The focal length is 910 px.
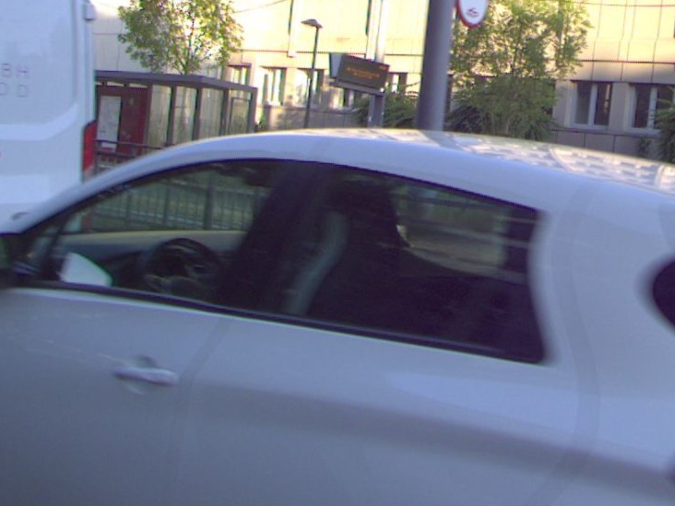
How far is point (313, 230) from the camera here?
2496 mm

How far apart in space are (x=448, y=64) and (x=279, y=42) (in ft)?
104

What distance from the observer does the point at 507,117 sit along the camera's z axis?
23208 millimetres

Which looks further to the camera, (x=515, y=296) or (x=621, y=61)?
(x=621, y=61)

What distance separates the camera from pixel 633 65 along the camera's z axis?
90.8 ft

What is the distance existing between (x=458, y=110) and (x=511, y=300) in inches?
1058

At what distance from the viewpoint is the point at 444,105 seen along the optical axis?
8.41 metres

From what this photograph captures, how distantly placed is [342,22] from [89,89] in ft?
106

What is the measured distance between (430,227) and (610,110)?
91.2 feet

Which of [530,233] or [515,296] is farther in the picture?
[515,296]

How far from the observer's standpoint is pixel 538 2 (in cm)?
2225

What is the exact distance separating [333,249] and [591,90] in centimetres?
2818

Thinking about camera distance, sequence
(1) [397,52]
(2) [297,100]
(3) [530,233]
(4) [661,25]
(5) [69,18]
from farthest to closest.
(2) [297,100] → (1) [397,52] → (4) [661,25] → (5) [69,18] → (3) [530,233]

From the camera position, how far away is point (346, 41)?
36458 millimetres

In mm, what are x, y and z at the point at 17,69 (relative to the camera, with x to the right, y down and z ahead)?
(-1707, -980, 5460)

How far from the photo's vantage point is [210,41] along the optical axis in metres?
32.2

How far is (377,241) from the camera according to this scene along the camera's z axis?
7.62 feet

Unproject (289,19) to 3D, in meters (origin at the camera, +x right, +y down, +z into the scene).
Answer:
(-1.93, -9.43, 39.03)

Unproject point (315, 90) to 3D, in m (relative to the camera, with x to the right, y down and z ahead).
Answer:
(-0.78, -6.44, 38.32)

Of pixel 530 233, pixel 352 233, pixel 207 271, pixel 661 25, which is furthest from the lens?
pixel 661 25

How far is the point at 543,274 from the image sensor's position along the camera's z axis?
194cm

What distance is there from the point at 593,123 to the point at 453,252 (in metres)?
28.4

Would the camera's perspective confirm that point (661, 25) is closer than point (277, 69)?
Yes
